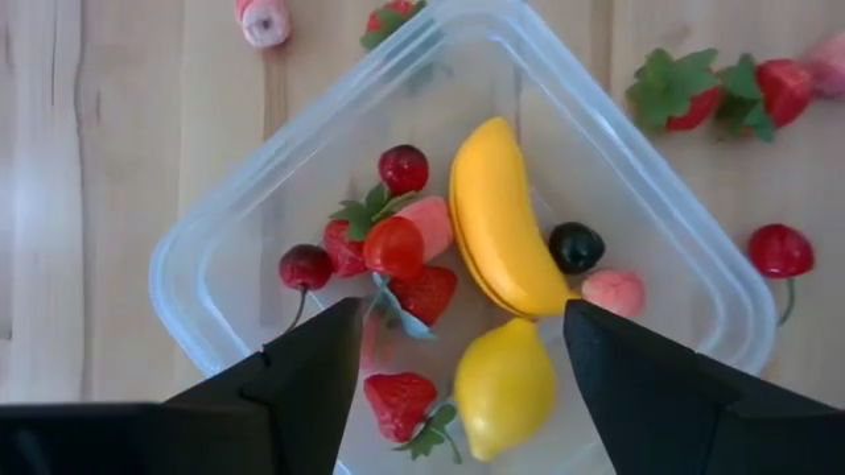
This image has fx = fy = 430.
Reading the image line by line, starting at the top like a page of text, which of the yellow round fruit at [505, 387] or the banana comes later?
the yellow round fruit
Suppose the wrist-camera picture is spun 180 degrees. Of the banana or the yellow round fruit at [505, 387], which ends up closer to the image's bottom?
the banana
